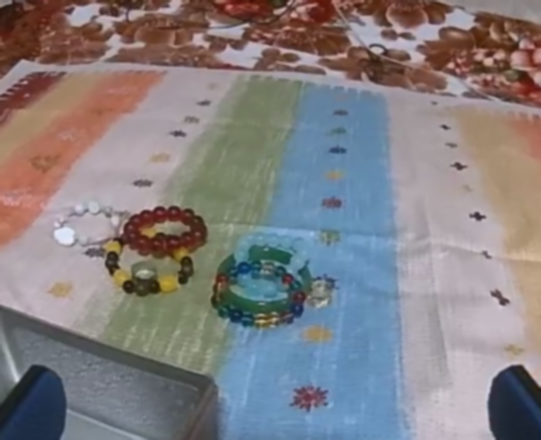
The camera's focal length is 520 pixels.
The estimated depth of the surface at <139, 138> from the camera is 0.607 m.
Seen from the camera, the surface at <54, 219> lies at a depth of 0.456 m.
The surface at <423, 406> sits 0.290 m from the camera.
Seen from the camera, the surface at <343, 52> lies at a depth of 0.933 m.
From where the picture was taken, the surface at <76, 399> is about 0.269 m away.
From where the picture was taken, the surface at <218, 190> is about 0.512 m away.
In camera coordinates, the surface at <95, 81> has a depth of 0.783 m.
